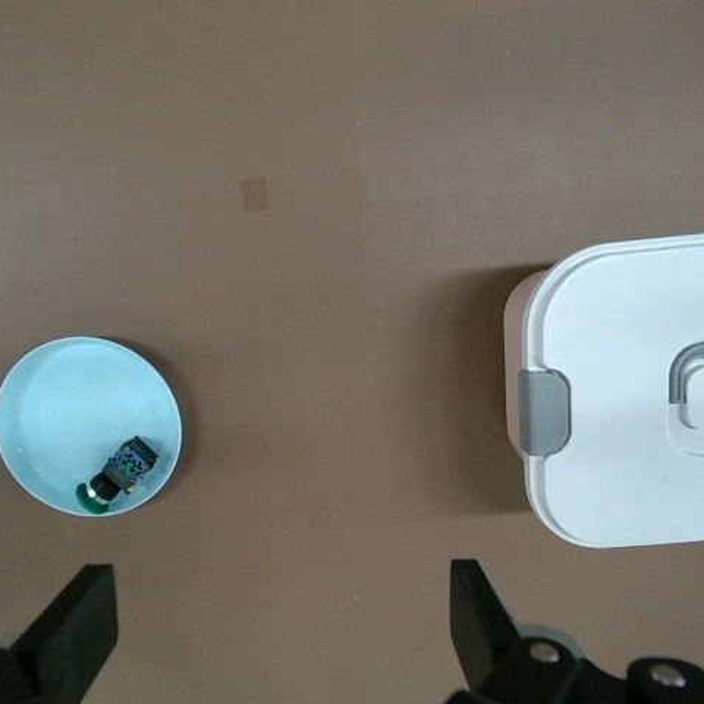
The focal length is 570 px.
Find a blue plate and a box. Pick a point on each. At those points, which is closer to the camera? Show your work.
Blue plate: pixel (47, 426), depth ≈ 57.8 cm
Box: pixel (627, 398), depth ≈ 42.4 cm
Depths: 42.4 < 57.8
Closer: box
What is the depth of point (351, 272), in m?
0.556
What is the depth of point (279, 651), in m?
0.628
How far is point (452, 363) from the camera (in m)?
0.572
